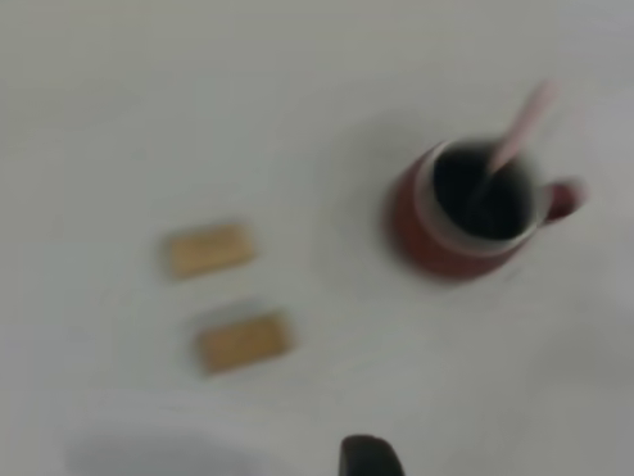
The estimated depth of the cup from the camera is 20.5 inches.
To grasp the cup, the gripper must open about 3.9 inches.
